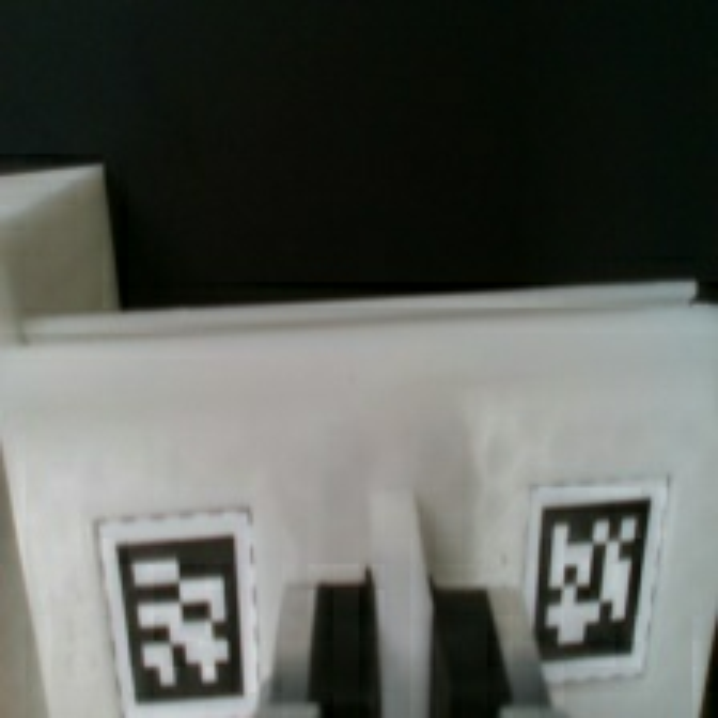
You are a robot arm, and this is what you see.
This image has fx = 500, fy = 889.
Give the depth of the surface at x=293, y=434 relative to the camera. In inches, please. about 4 in
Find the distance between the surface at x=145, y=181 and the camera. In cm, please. about 13 cm
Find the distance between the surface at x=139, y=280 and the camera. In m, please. about 0.13 m
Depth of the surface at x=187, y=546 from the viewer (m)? about 0.11 m
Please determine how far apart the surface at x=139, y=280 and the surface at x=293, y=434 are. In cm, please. about 5 cm
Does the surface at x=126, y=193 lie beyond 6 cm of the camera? yes
